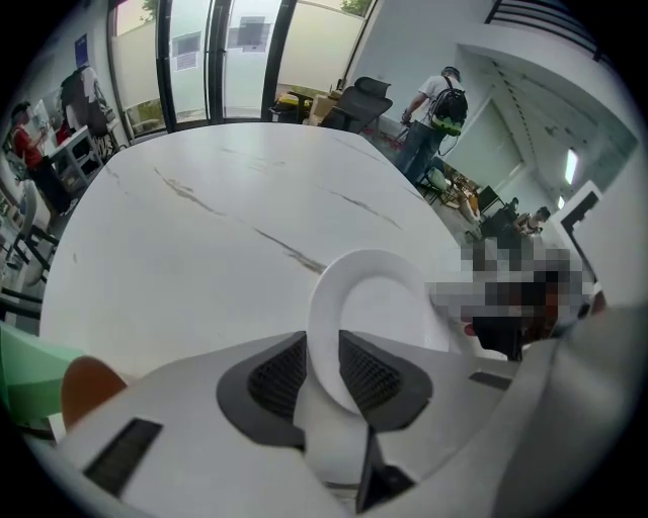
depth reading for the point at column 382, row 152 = 163.7 cm
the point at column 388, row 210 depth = 22.2 cm
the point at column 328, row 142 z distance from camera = 30.3 cm
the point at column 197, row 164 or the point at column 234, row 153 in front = the point at column 197, row 164
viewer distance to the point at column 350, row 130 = 90.6 cm
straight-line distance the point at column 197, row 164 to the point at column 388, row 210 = 30.3 cm
